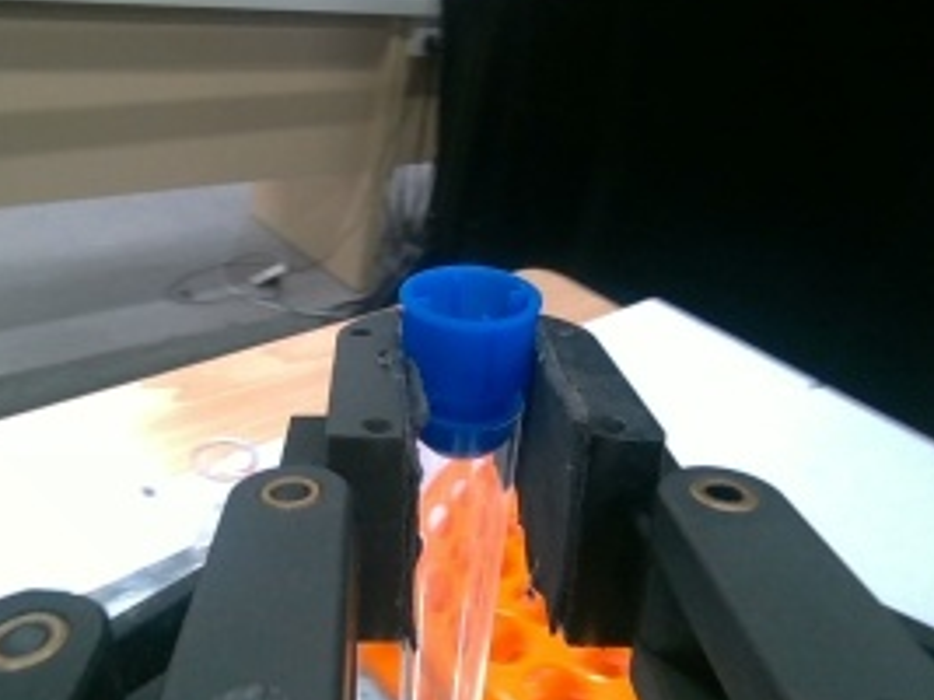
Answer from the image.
To fit around the blue cap, the fingers should spread 0.6 in.
The camera's distance to the tube comes out to 3.9 in.
The depth at the blue cap is 4.5 in.
